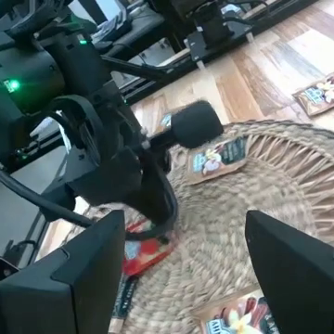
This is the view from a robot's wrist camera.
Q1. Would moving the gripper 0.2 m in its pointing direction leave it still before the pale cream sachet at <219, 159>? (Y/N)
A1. Y

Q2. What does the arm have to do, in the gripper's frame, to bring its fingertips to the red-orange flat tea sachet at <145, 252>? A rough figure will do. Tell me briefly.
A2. It needs 0.02 m left, 0.13 m down and 0.16 m forward.

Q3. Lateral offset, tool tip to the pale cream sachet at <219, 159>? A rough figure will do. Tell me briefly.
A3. Approximately 0.06 m right.

